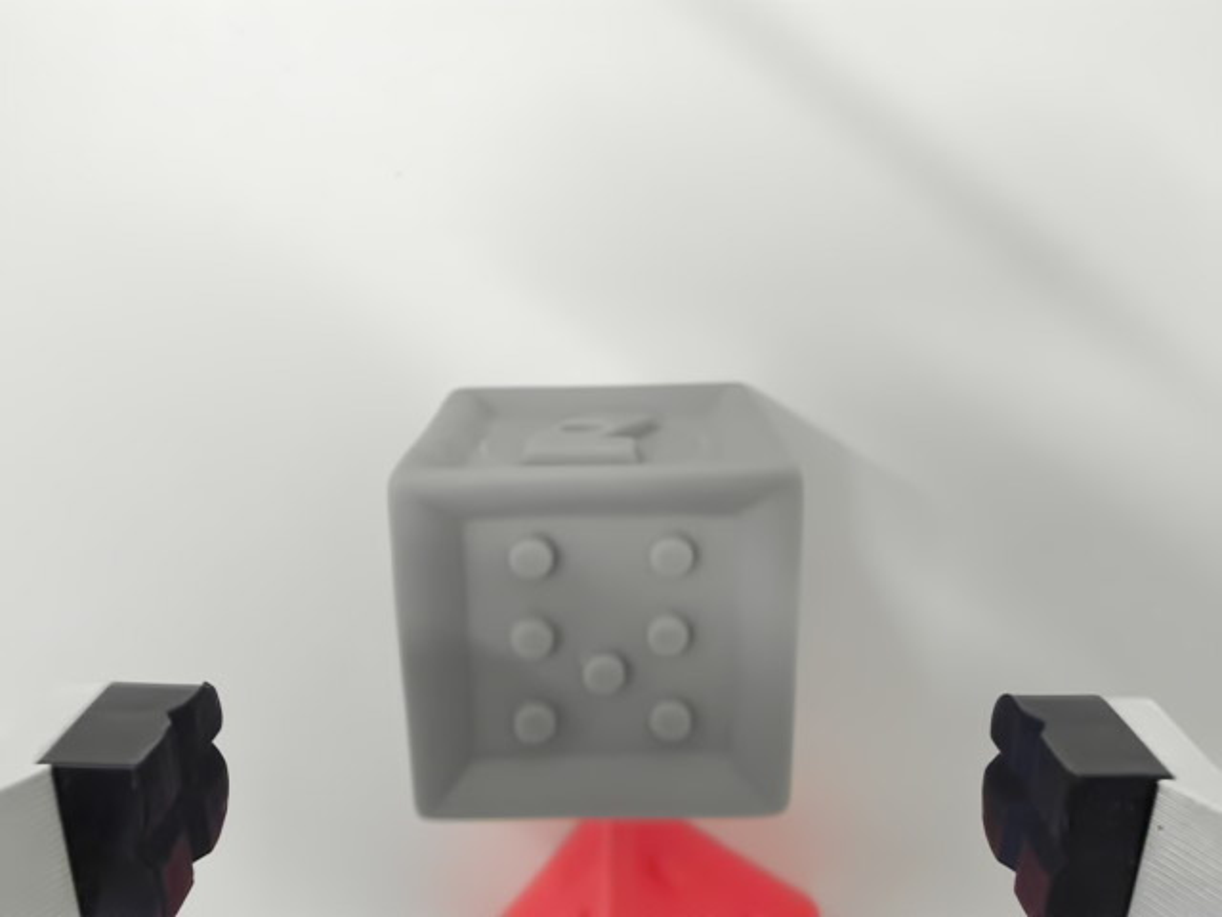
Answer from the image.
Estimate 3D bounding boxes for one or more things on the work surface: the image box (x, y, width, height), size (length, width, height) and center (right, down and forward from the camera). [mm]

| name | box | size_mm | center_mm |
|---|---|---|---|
| gray cube block | [390, 384, 412, 434] | [56, 54, 54] | [-1, 19, 159] |

